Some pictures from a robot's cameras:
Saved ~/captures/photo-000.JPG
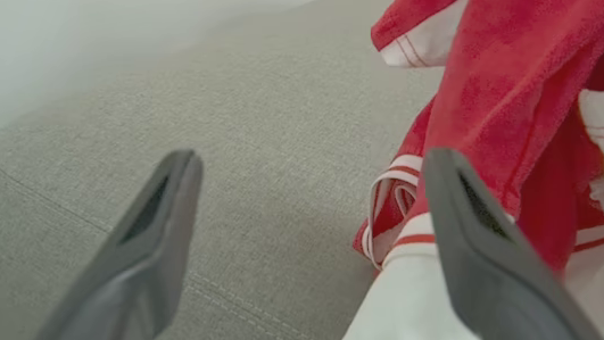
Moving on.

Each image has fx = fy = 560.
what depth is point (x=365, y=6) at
about 0.761 meters
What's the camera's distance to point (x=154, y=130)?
about 0.452 meters
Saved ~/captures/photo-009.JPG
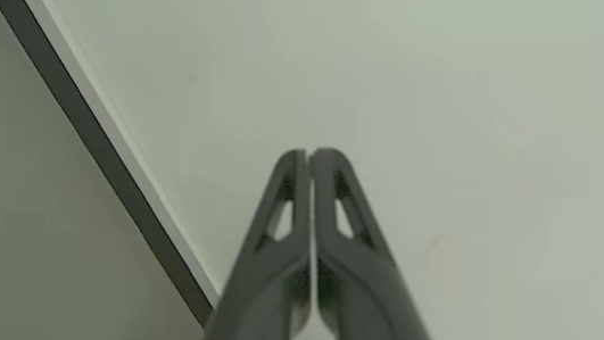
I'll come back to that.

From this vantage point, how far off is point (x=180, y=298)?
about 0.966 meters
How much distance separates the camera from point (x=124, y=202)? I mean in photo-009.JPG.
about 0.853 meters
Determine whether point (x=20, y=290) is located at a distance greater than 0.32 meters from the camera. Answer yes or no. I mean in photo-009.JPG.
yes
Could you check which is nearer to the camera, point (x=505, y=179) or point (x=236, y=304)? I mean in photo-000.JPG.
point (x=505, y=179)
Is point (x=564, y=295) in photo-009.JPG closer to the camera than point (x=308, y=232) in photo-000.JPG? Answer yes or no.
no
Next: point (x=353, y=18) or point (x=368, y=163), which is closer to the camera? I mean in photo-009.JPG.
point (x=353, y=18)
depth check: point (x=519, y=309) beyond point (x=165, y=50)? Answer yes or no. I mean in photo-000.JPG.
no
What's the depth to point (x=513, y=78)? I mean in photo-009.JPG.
about 0.672 meters
